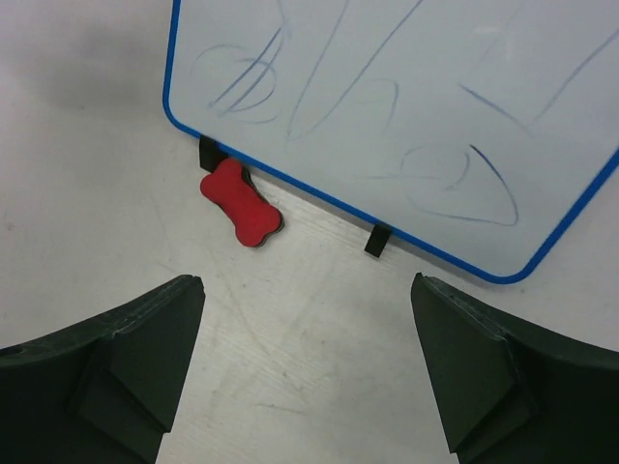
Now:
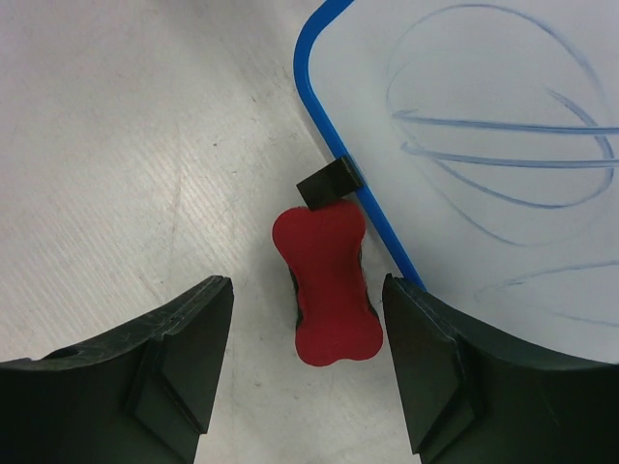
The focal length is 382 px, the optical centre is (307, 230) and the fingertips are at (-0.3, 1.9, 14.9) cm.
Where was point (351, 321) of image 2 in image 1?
[258, 212]
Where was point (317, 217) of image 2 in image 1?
[216, 174]
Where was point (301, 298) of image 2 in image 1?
[230, 217]
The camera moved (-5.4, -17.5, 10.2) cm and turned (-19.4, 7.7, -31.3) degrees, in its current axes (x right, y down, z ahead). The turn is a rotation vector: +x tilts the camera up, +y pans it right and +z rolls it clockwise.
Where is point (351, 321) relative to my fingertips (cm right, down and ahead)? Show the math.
In image 1: (258, 212)
Lens distortion: small
Without the rotation = (258, 212) rotated by (19.4, -7.7, 31.3) degrees = (256, 38)
Parallax in y = 38 − 321 = -283 px
Pixels from centre = 38 − 230 = -192 px
Depth = (focal length × move down − pixels from centre × move ahead) / parallax = (382 × (-17.5) − (-192) × 10.2) / (-283) = (-6685 − (-1958.4)) / (-283) = -4726.6 / (-283) = 16.7 cm
Right of the camera = (x − centre x) × depth / focal length = (351 − 307) × 16.7 / 382 = 1.9 cm
Down from the camera = (y − centre y) × depth / focal length = (321 − 230) × 16.7 / 382 = 4.0 cm
Offset = (right, down, depth) − fingertips = (1.9, 4.0, 16.7) − (-0.3, 1.9, 14.9) = (2.2, 2.1, 1.8) cm
Between the fingers? no
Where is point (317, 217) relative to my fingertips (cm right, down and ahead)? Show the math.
In image 1: (216, 174)
Lens distortion: small
Without the rotation = (216, 174) rotated by (19.4, -7.7, 31.3) degrees = (235, -34)
Parallax in y = -34 − 217 = -251 px
Pixels from centre = -34 − 230 = -264 px
Depth = (focal length × move down − pixels from centre × move ahead) / parallax = (382 × (-17.5) − (-264) × 10.2) / (-251) = (-6685 − (-2692.8)) / (-251) = -3992.2 / (-251) = 15.9 cm
Right of the camera = (x − centre x) × depth / focal length = (317 − 307) × 15.9 / 382 = 0.4 cm
Down from the camera = (y − centre y) × depth / focal length = (217 − 230) × 15.9 / 382 = -0.5 cm
Offset = (right, down, depth) − fingertips = (0.4, -0.5, 15.9) − (-0.3, 1.9, 14.9) = (0.7, -2.4, 1.0) cm
Between the fingers? no
